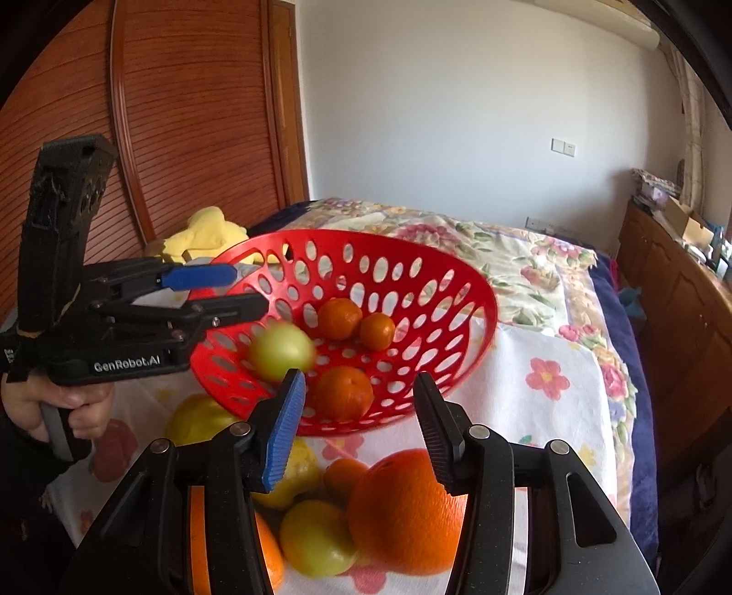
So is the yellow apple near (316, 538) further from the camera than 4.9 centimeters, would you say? Yes
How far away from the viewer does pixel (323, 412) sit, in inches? Around 7.9 inches
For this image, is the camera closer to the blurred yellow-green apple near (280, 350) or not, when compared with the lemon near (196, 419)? No
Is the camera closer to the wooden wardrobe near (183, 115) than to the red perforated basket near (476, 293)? No
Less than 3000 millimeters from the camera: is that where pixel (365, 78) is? Yes
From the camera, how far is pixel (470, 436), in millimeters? Around 72 millimeters
